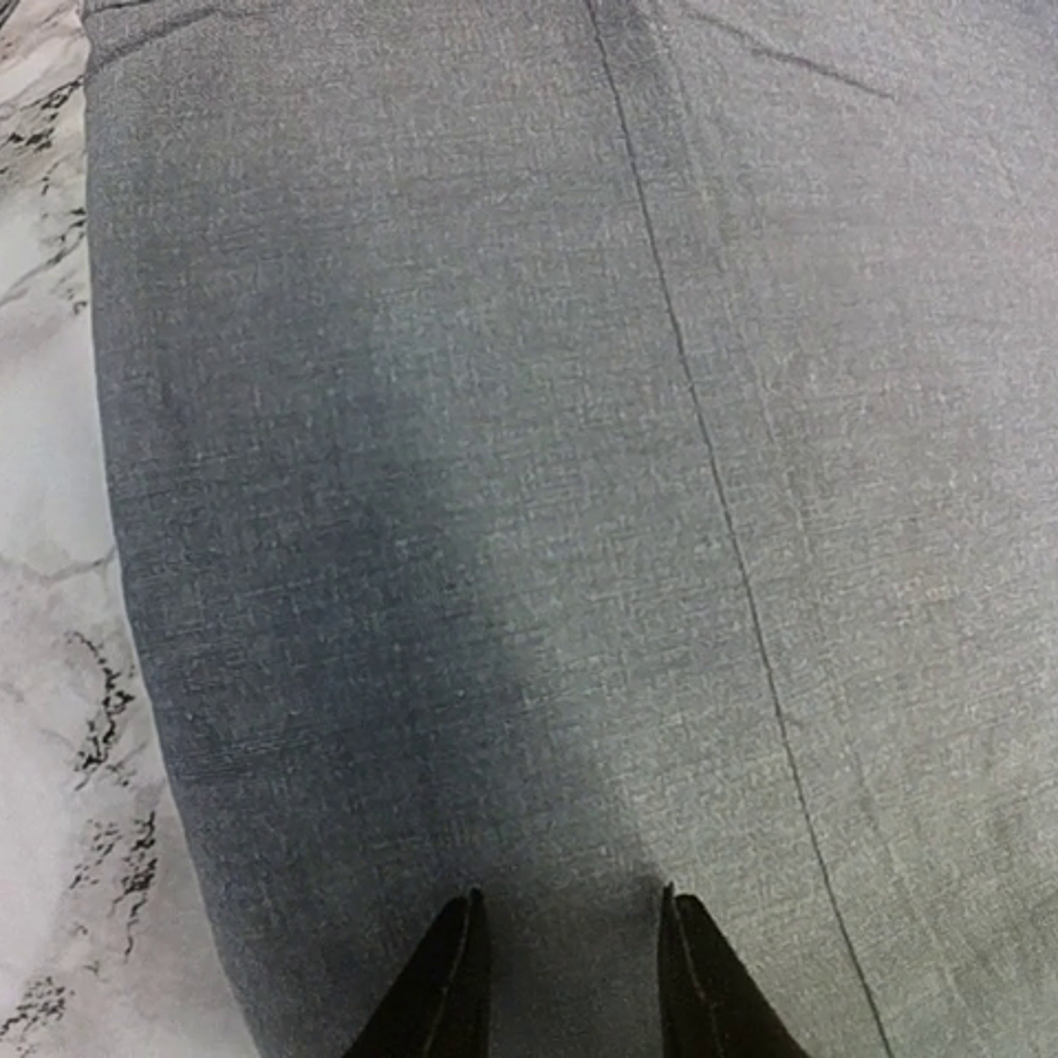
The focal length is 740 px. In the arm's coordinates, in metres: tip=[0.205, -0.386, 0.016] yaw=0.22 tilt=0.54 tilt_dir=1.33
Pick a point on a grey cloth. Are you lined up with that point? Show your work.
Grey cloth: pixel (682, 430)
Going straight down, the gripper lands at: (565, 915)
Gap right in the picture ≈ 0.019 m
Gap up in the picture ≈ 0.070 m
Picture right, in the arm's axes = (cos(yaw), sin(yaw)) = (cos(0.22), sin(0.22)) = (0.976, 0.218)
Picture up, in the arm's axes = (-sin(yaw), cos(yaw)) = (-0.218, 0.976)
Move = gap right · picture right + gap up · picture up = 0.019 · (0.976, 0.218) + 0.070 · (-0.218, 0.976) = (0.003, 0.072) m
Target = tip + move = (0.205, -0.386) + (0.003, 0.072) = (0.208, -0.314) m
Length of the move = √(0.003² + 0.072²) = 0.072 m
Lined up (within 0.02 m)? 0.072 ≥ 0.02, so no
